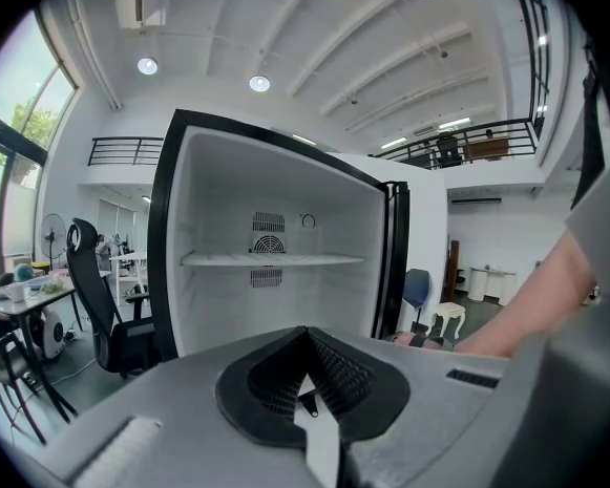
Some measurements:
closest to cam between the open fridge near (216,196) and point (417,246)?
The closer one is the open fridge near (216,196).
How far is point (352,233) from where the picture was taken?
Estimated at 15.6 inches.
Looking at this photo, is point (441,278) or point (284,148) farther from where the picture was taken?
The farther one is point (441,278).
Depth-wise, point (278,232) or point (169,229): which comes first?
Point (169,229) is closer to the camera.
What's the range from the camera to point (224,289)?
Point (224,289) sits about 13.9 inches away.
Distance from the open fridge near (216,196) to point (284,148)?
Just about 8.3 inches.
